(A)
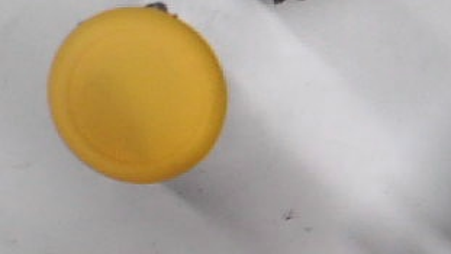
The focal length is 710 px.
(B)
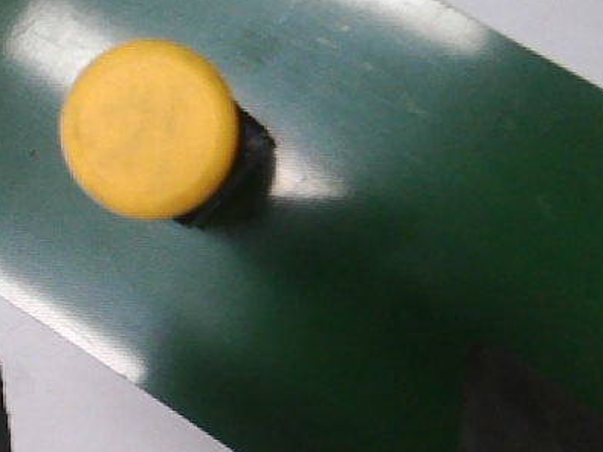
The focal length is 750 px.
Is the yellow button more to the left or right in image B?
left
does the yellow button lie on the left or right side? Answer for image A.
left
